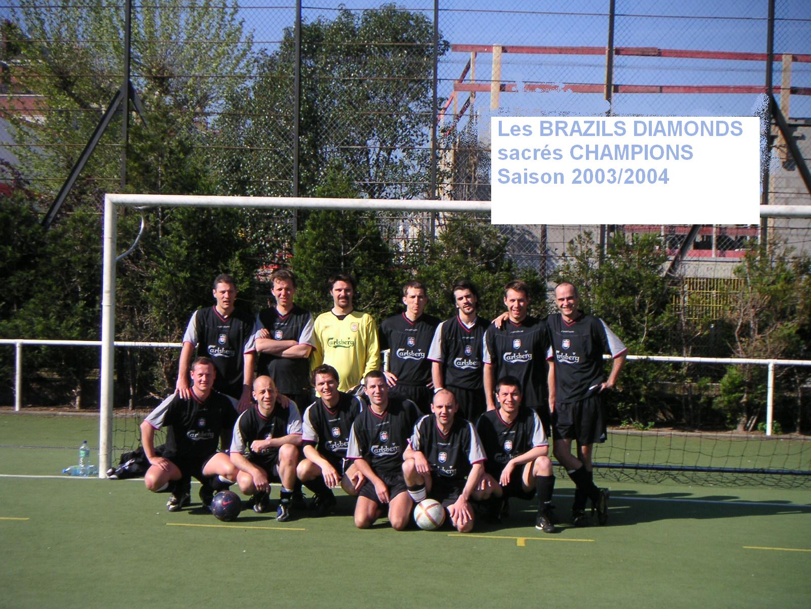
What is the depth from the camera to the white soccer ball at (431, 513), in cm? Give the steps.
Edge pixels: (413, 514), (445, 514)
Real size across the view: about 21.9 cm
Size in the image = 445 - 413 = 32 px
Focal length: about 790 px
Distance = focal length * real size / size in the image = 790 * 21.9 / 32 = 540.7 cm
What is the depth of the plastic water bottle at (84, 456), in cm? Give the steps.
Edge pixels: (84, 440), (83, 476)
Real size across the view: about 32.3 cm
Size in the image = sqrt((84 - 83)^2 + (476 - 440)^2) = 36 px
Distance = focal length * real size / size in the image = 790 * 32.3 / 36 = 708.8 cm
